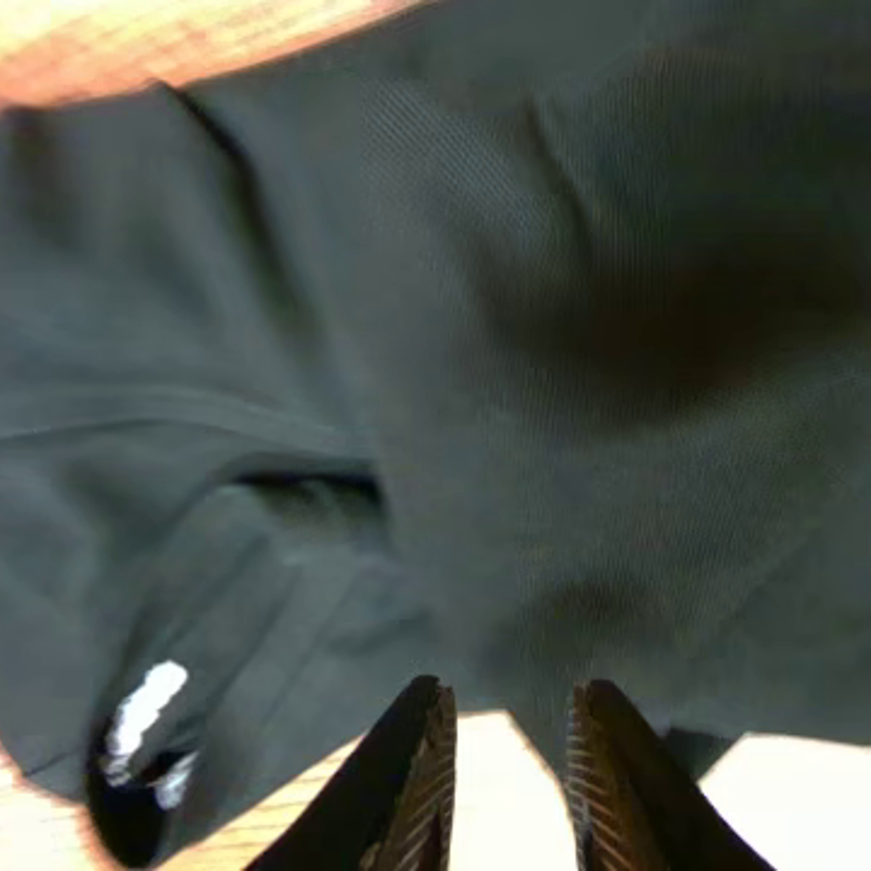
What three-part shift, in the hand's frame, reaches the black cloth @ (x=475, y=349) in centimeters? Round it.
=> 1 centimetre to the left, 2 centimetres up, 8 centimetres forward
